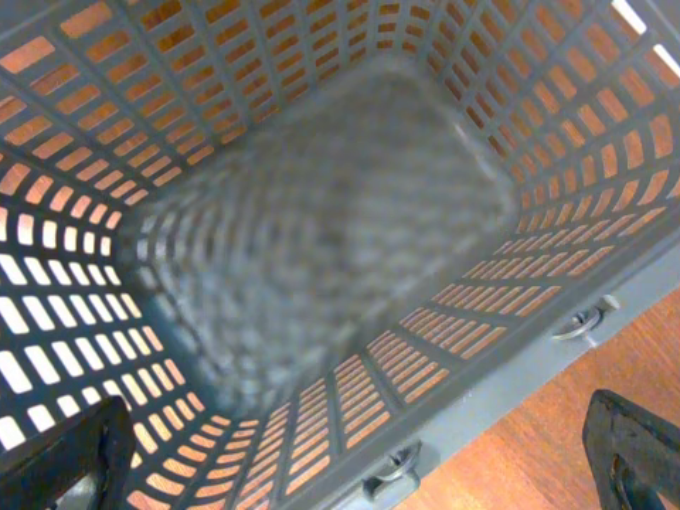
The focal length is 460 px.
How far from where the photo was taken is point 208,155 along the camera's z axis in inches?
17.70

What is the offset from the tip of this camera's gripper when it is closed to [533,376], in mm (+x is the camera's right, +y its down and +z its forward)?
(79, 18, 97)

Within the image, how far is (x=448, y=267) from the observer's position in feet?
1.469

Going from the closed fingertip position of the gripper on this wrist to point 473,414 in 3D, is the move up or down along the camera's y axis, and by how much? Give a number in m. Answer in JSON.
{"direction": "down", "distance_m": 0.033}

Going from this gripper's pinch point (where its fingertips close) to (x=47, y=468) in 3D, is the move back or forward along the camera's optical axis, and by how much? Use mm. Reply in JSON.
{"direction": "back", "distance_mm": 23}

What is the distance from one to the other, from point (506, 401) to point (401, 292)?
25.7 centimetres

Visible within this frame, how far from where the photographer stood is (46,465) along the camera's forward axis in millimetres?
72

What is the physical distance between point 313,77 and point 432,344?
0.940 ft

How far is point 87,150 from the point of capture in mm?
351

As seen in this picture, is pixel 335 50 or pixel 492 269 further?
pixel 335 50

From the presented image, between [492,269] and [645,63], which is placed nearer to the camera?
[645,63]

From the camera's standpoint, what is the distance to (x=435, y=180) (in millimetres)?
458

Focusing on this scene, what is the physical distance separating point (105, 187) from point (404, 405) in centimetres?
31.5

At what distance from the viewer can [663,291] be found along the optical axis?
0.191 metres

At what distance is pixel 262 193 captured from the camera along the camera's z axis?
1.496 feet

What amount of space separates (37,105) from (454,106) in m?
0.350

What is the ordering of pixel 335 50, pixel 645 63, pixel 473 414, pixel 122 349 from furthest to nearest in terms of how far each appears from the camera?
pixel 335 50 → pixel 122 349 → pixel 645 63 → pixel 473 414

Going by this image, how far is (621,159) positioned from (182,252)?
0.379 meters

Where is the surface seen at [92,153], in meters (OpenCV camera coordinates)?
(-0.183, -0.075, 0.348)

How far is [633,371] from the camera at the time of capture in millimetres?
460

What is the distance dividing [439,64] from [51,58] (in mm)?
322

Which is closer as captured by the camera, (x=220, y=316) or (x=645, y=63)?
(x=645, y=63)

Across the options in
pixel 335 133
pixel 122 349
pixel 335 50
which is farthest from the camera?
pixel 335 133

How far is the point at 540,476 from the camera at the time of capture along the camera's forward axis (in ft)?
1.464

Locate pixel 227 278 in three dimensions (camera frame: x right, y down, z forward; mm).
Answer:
(-107, 22, 447)

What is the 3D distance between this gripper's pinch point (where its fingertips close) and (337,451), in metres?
0.134

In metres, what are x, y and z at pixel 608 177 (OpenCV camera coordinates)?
(0.193, -0.055, 0.319)
